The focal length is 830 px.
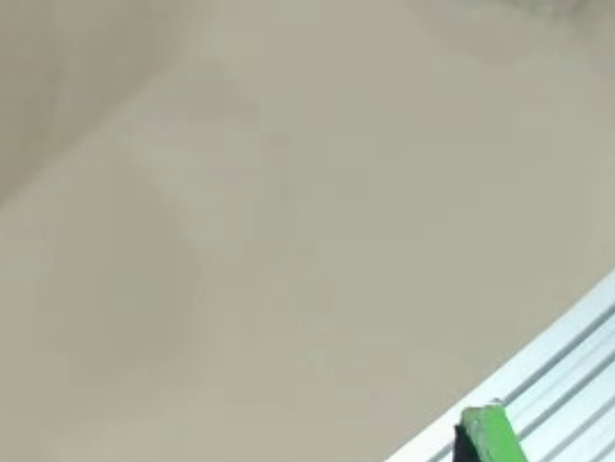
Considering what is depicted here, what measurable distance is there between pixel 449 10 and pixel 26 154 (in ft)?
0.807

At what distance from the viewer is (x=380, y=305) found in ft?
1.470

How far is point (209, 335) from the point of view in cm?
44.0

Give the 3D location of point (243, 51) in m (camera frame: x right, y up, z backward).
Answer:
(-0.034, 0.096, -0.438)

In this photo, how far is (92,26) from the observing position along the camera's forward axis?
1.411 ft

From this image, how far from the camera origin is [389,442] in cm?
45.2

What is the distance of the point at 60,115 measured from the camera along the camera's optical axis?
43.0 cm

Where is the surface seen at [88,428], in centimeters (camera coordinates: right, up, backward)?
(-11.9, -10.9, -43.6)

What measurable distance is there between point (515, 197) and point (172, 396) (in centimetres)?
21.8

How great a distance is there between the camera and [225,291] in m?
0.440

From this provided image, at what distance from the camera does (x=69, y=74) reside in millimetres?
430

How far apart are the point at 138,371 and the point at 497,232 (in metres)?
0.211

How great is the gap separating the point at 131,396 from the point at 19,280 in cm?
8.8

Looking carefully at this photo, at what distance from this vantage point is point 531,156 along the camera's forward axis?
17.86 inches

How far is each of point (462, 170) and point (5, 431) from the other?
0.957 feet

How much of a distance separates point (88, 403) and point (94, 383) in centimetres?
1.2

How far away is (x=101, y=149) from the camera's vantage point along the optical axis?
1.419 ft

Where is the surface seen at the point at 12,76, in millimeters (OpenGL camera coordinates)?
(-160, 85, -427)
